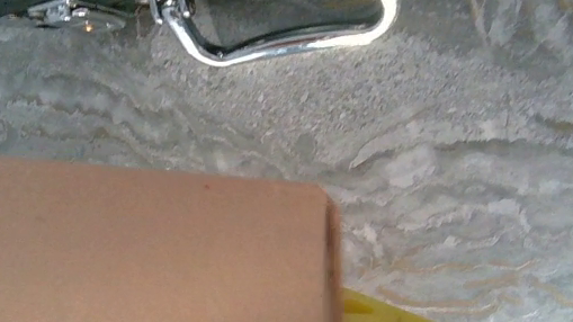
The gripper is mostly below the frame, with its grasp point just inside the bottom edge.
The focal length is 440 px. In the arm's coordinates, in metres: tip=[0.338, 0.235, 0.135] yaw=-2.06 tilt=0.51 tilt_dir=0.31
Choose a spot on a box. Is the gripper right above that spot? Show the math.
Box: pixel (105, 289)
Spot straight below the gripper: (400, 198)
Offset right in the image ≈ -0.010 m
Offset up in the image ≈ 0.021 m (measured in the arm's xy plane; from this camera angle, the point appears below the landing spot)
Image right, in the arm's axes = (cos(yaw), sin(yaw)) = (cos(-2.06), sin(-2.06)) = (-0.470, -0.883)
Image up, in the arm's axes = (-sin(yaw), cos(yaw)) = (0.883, -0.470)
Move = offset right × image right + offset up × image up = -0.010 × (-0.470, -0.883) + 0.021 × (0.883, -0.470) = (0.023, -0.001) m
New position = tip + move = (0.338, 0.235) + (0.023, -0.001) = (0.361, 0.234) m
Distance to move = √(0.023² + (-0.001)²) = 0.023 m
Lined up (within 0.02 m)? 0.023 ≥ 0.02, so no
